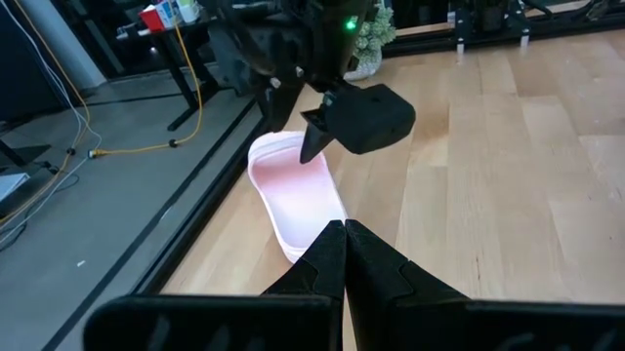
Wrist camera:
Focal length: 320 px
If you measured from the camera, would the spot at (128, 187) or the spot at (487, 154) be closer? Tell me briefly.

It's the spot at (487, 154).

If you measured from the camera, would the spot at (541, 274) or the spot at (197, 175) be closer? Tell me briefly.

It's the spot at (541, 274).

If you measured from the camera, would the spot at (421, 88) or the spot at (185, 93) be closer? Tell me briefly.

It's the spot at (421, 88).

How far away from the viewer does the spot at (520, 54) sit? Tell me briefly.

I'd say 55.0 cm.

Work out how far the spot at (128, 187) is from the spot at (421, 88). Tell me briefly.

Looks like 236.1 cm.

